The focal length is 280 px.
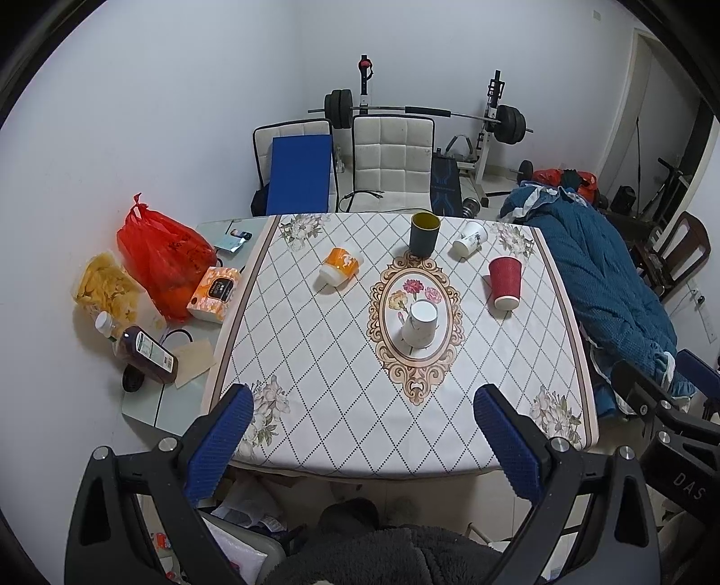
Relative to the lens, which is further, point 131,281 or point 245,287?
point 245,287

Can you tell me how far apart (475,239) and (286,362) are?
1.786 ft

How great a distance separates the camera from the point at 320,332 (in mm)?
584

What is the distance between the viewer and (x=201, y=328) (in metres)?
0.60

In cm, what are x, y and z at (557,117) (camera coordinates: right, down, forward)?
(175.6, -168.9, 155.8)

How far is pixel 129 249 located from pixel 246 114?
3.035ft

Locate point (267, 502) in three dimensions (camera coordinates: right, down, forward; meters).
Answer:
(-0.392, 0.823, 0.889)

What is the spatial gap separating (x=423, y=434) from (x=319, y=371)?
0.775ft

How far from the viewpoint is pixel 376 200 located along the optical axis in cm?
131.6

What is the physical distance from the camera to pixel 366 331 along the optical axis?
584 mm

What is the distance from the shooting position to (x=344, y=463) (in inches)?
17.07

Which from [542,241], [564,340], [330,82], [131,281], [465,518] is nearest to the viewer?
[131,281]

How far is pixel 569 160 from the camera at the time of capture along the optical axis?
6.184ft

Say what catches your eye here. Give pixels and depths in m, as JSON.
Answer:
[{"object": "red bag", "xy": [164, 252], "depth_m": 0.537}, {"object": "brown bottle", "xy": [146, 353], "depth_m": 0.429}, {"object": "red ribbed cup", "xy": [505, 282], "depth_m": 0.566}, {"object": "tissue box", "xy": [214, 294], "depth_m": 0.587}, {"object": "orange cup", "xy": [341, 267], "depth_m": 0.605}, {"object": "white printed cup", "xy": [470, 239], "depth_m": 0.654}]

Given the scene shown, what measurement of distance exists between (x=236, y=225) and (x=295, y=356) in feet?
1.69

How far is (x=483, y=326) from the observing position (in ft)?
1.90

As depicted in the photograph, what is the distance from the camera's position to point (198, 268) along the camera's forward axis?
24.29 inches

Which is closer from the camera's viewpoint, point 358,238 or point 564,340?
point 564,340
